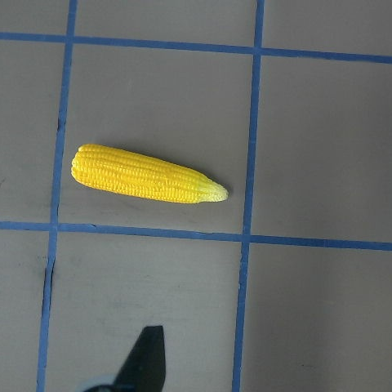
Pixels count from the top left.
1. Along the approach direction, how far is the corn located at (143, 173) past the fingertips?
28.0cm
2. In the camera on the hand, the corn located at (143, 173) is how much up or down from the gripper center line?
up 5.6cm
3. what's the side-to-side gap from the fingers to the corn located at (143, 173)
left 13.2cm
